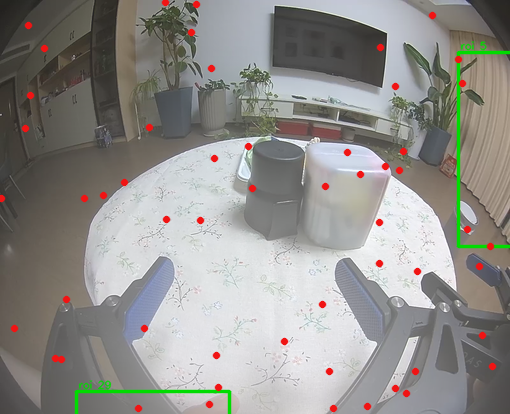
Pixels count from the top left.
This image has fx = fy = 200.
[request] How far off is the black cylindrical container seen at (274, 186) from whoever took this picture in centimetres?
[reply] 23.9
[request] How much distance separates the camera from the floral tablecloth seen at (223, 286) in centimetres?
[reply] 20.9
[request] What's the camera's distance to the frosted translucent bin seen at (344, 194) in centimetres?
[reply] 20.7
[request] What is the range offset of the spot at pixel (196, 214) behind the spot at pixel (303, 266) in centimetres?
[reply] 7.0
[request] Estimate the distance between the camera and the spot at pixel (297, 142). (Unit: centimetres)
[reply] 57.8
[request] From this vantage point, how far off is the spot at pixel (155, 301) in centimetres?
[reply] 7.4
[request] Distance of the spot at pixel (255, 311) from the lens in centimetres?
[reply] 18.6
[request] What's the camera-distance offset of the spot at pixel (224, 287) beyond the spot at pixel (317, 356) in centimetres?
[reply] 6.7
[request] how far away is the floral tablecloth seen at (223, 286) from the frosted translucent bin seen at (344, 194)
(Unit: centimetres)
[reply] 17.4
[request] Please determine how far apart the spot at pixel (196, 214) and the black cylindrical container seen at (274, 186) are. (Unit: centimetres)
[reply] 13.9
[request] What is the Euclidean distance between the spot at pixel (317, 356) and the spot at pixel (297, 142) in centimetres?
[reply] 55.8
